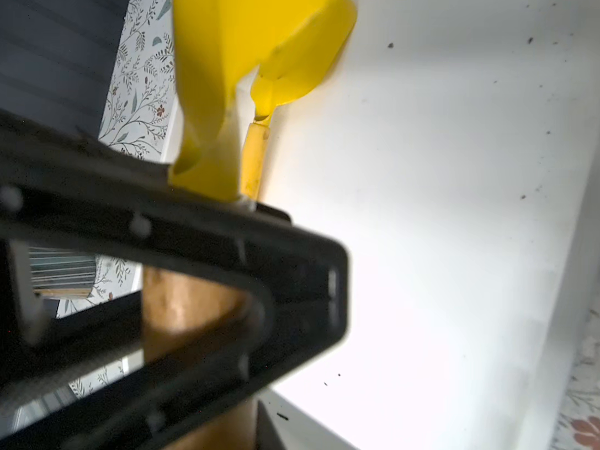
<question>Let me know the depth of the point at x=442, y=388.</question>
<answer>22.6 cm</answer>
<question>Compare the point at x=366, y=303 with the point at x=522, y=380: which one is closer to the camera?</question>
<answer>the point at x=522, y=380</answer>
<question>Looking at this photo, what's the depth of the point at x=444, y=402?</question>
<answer>22.5 cm</answer>
<question>distance camera the point at x=449, y=357</question>
<answer>22.6 cm</answer>
<question>Tell me how far into the scene the point at x=342, y=422 sits, measured from the camera.</question>
<answer>25.0 cm</answer>
<question>Quick one: depth of the point at x=571, y=447?</question>
<answer>20.3 cm</answer>
